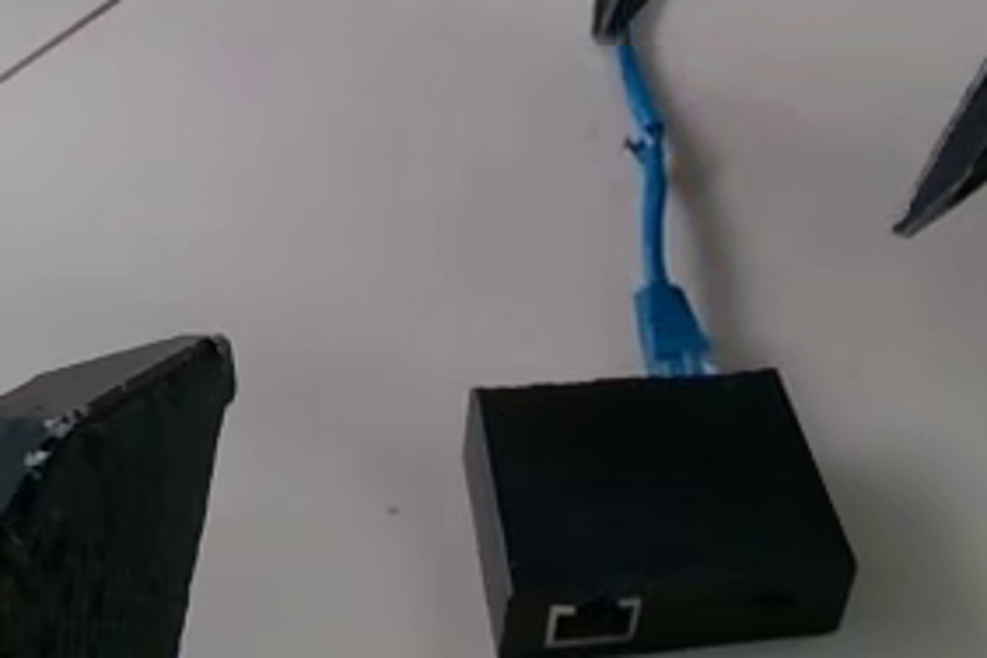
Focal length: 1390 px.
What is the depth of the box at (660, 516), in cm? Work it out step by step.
Actual size ≈ 4.6 cm
Endpoints: (645, 378), (675, 650)
Size in pixels = √((675 − 645)² + (650 − 378)²) = 274 px
Depth = focal length × actual size ÷ size in pixels = 1390 × 4.6 ÷ 274 = 23.3 cm
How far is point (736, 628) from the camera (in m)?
0.221
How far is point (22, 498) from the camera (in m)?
0.070
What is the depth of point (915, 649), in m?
0.227
